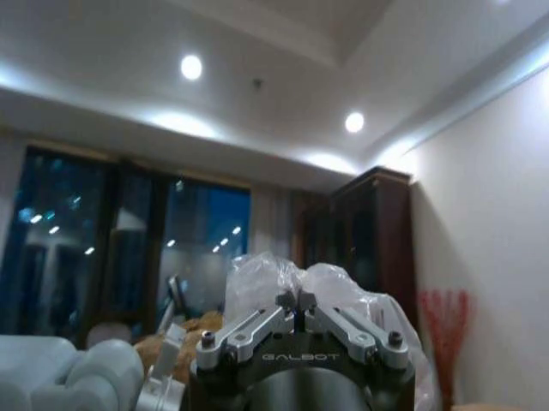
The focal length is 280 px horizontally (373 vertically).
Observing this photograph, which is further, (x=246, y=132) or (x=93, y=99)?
(x=246, y=132)

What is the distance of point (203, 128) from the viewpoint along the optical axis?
2.567 metres

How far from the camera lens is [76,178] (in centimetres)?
290.9

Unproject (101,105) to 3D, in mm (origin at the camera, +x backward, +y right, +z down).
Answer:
(-2277, -1447, -643)

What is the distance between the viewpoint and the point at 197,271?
3.243 metres

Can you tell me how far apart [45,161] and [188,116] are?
162.4 cm

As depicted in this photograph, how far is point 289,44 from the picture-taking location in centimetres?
198.0

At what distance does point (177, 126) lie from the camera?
2484mm

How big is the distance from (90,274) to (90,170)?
820mm

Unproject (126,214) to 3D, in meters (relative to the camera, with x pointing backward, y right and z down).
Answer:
(-2.986, -1.625, 0.037)

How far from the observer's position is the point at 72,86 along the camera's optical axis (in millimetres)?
2219

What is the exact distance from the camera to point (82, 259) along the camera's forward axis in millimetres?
2834

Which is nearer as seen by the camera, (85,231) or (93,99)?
(93,99)

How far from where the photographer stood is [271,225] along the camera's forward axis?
3.522 meters

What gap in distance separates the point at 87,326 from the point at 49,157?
1365mm

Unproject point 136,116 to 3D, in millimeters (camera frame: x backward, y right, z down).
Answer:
(-2364, -1199, -601)

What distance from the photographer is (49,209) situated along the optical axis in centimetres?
281.0

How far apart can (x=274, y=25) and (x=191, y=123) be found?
103.6 centimetres

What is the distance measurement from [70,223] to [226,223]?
1603 mm

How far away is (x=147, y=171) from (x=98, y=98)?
909mm
